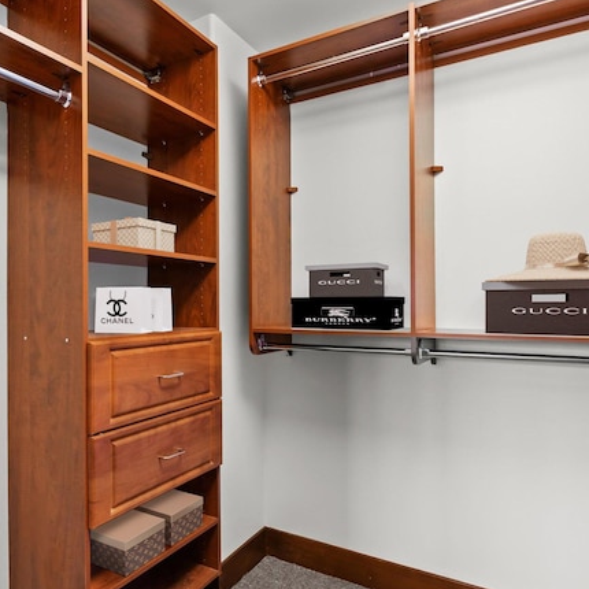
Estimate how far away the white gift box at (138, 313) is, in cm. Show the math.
Edges: (94, 311), (173, 311)
Actual size: about 26.0 cm
Size in the image = 173 - 94 = 79 px
Focal length: about 490 px
Depth = focal length * actual size / size in the image = 490 * 26.0 / 79 = 161.3 cm
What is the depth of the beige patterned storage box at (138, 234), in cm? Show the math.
Edges: (90, 226), (175, 237)
Actual size: about 29.2 cm
Size in the image = sqrt((175 - 90)^2 + (237 - 226)^2) = 86 px
Depth = focal length * actual size / size in the image = 490 * 29.2 / 86 = 166.4 cm
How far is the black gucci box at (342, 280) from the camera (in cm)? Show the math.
Edges: (309, 281), (384, 280)
Actual size: about 29.2 cm
Size in the image = sqrt((384 - 309)^2 + (281 - 280)^2) = 75 px
Depth = focal length * actual size / size in the image = 490 * 29.2 / 75 = 190.8 cm
